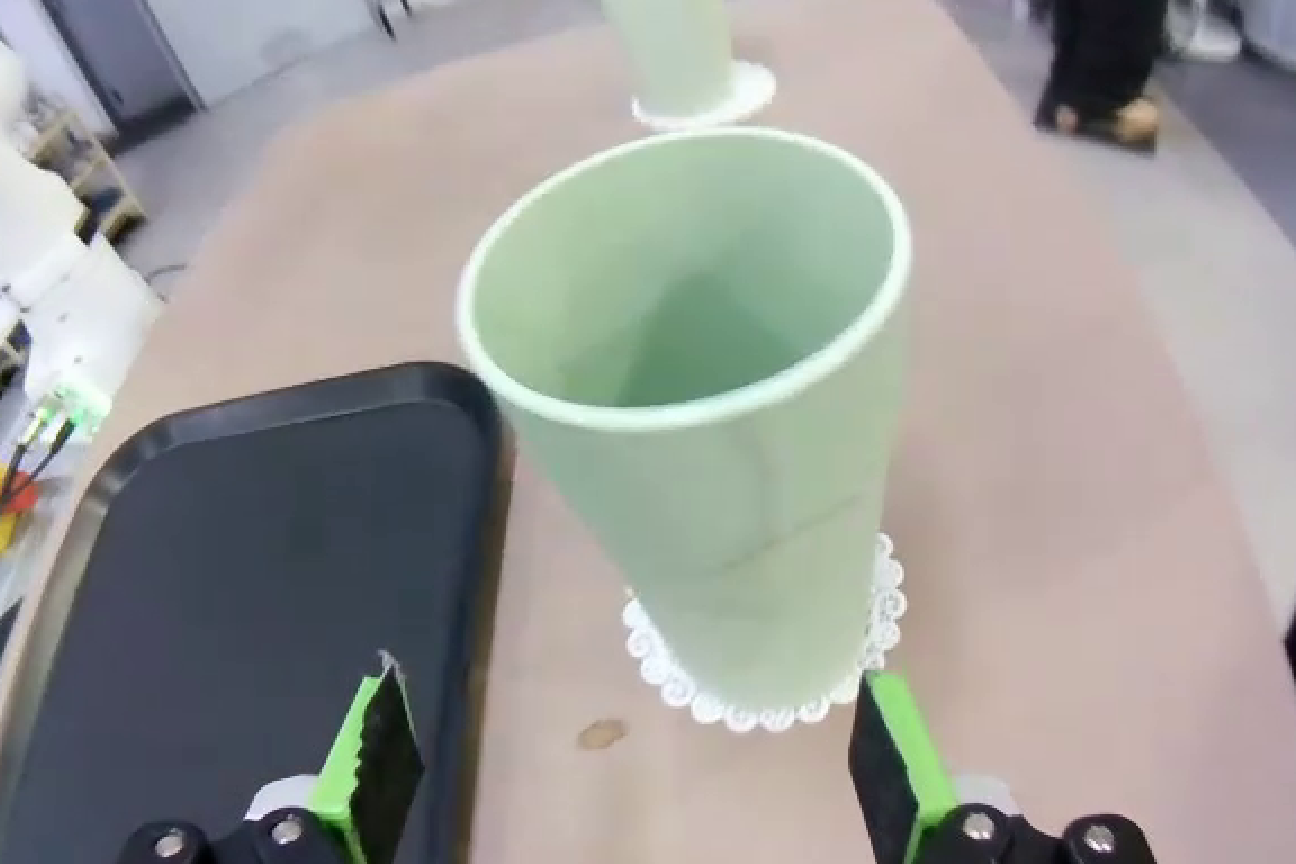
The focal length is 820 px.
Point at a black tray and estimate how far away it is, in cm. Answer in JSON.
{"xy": [277, 536], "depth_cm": 34.3}
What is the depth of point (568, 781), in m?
0.252
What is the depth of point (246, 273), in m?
0.510
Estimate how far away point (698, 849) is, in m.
0.228
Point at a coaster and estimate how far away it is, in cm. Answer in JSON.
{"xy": [781, 716], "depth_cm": 24.7}
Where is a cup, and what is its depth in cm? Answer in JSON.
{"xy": [682, 311], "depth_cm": 20.5}
